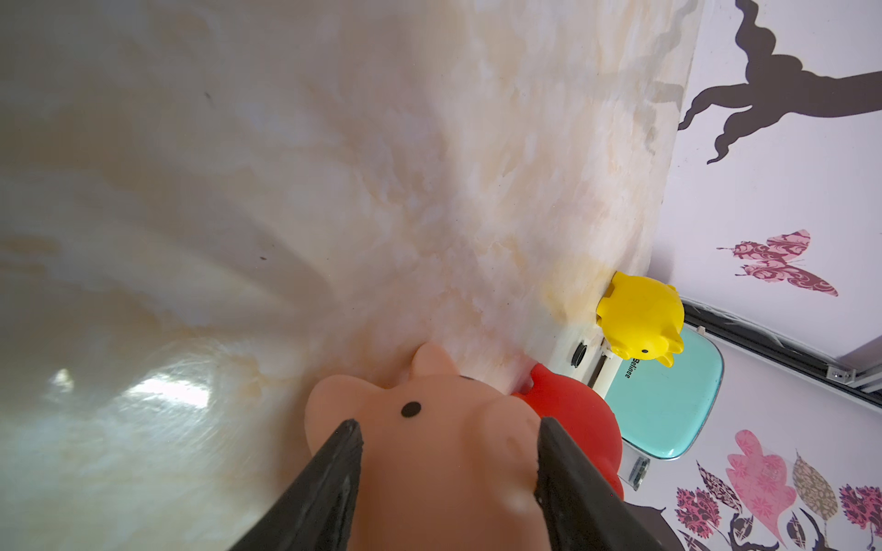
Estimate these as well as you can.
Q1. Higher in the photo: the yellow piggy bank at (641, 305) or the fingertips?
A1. The yellow piggy bank at (641, 305) is higher in the photo.

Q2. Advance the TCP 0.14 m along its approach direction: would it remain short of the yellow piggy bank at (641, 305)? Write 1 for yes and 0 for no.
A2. 1

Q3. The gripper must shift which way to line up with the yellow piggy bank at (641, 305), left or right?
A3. Looks like right.

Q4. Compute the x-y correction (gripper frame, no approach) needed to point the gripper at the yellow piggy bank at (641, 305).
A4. It's 0.277 m to the right and 0.154 m down in the gripper's frame.

